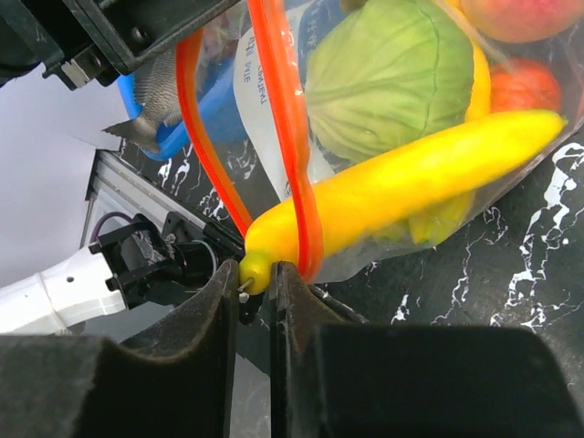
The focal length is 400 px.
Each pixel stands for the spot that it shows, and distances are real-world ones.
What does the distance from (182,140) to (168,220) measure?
21.8 centimetres

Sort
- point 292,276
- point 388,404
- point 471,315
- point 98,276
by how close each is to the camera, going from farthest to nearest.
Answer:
1. point 98,276
2. point 471,315
3. point 292,276
4. point 388,404

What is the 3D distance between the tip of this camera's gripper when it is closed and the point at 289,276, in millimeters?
29

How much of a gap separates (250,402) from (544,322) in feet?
1.10

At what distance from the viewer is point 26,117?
1.848 feet

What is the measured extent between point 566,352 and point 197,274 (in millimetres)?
359

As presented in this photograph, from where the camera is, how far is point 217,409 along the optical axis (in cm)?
7.9

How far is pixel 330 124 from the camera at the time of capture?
0.23 meters

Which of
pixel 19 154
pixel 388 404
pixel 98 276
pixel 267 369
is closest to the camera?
pixel 388 404

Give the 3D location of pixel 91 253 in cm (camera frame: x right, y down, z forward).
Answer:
(-20.3, 3.5, 39.2)

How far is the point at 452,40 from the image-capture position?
205 mm

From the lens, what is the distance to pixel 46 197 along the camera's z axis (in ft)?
2.10

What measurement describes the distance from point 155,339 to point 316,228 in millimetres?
92

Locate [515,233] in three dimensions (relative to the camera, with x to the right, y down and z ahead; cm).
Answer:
(18.0, 1.2, 32.5)

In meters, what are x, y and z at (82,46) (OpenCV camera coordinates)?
(-0.080, -0.066, 0.147)

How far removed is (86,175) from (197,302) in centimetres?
67.2

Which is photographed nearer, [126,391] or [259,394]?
[126,391]

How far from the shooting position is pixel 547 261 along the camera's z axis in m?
0.31

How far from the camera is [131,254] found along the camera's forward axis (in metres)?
0.40

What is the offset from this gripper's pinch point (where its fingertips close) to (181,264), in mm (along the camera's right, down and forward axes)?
(-111, 32, 291)

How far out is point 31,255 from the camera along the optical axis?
66.3 cm

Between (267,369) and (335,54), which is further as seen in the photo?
(267,369)

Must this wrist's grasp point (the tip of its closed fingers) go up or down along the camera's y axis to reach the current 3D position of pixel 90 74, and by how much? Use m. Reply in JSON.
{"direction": "up", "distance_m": 0.071}

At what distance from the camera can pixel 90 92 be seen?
24.39 inches

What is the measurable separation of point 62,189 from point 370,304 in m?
0.55

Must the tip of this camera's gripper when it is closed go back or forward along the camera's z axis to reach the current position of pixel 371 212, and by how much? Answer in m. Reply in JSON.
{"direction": "forward", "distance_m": 0.022}

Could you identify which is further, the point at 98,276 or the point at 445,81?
the point at 98,276
